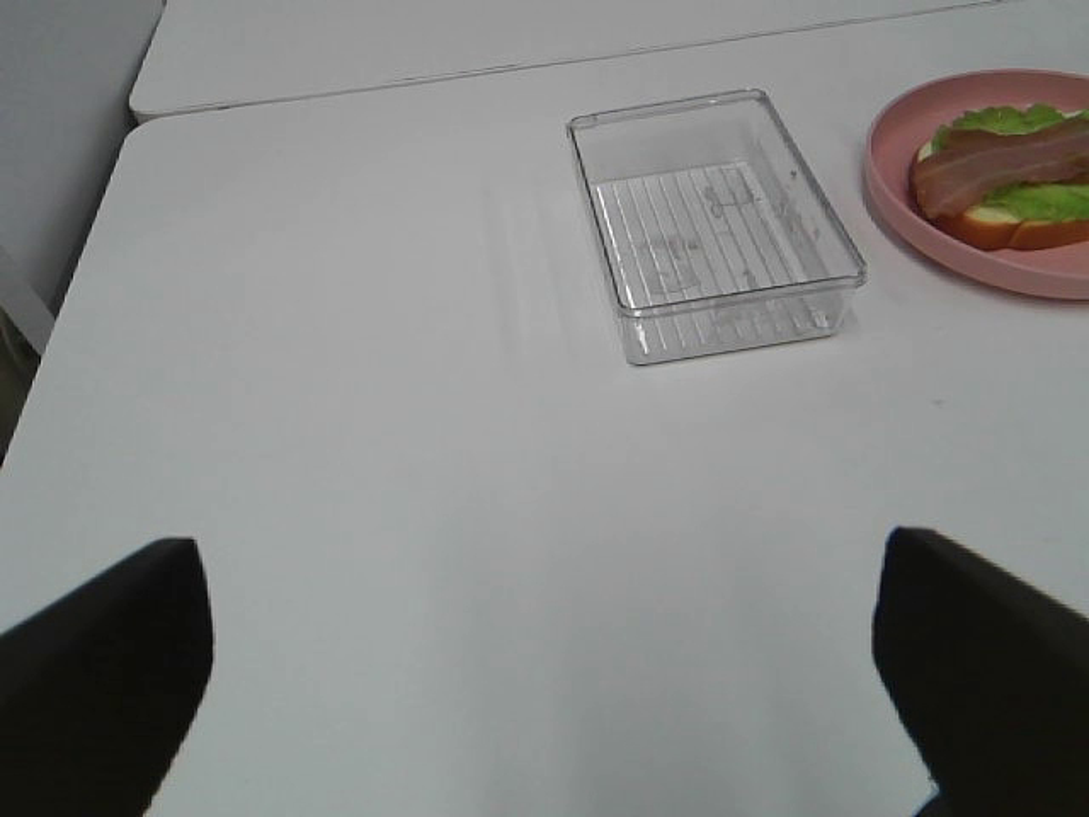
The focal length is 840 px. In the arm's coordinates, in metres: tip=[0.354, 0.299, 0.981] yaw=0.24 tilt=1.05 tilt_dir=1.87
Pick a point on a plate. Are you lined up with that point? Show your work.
Plate: pixel (1052, 273)
Going straight down, the gripper lands: below the picture
Error right in the picture ≈ 0.262 m
Error up in the picture ≈ 0.282 m
Picture right, in the arm's axes = (cos(yaw), sin(yaw)) = (cos(0.24), sin(0.24)) = (0.971, 0.238)
Picture up, in the arm's axes = (-sin(yaw), cos(yaw)) = (-0.238, 0.971)
Move = error right × picture right + error up × picture up = 0.262 × (0.971, 0.238) + 0.282 × (-0.238, 0.971) = (0.187, 0.336) m
New position = tip + move = (0.354, 0.299) + (0.187, 0.336) = (0.541, 0.635) m
Distance to move = √(0.187² + 0.336²) = 0.385 m
Lined up (within 0.02 m)? 0.385 ≥ 0.02, so no
